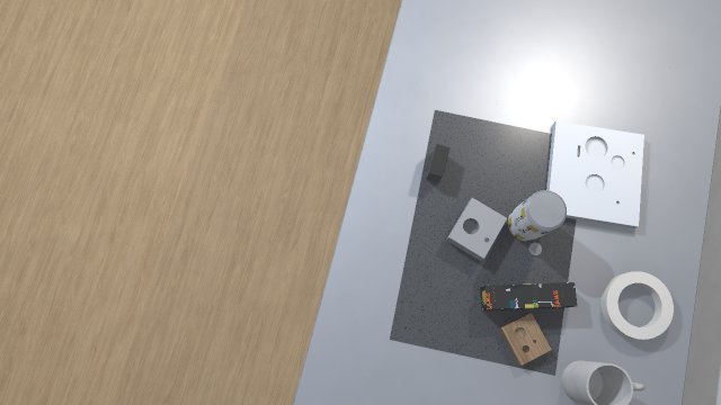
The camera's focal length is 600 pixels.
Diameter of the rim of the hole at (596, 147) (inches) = 1.6
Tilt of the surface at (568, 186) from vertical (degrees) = 90
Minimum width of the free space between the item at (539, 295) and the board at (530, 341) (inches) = 0.3
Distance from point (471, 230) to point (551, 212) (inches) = 6.1
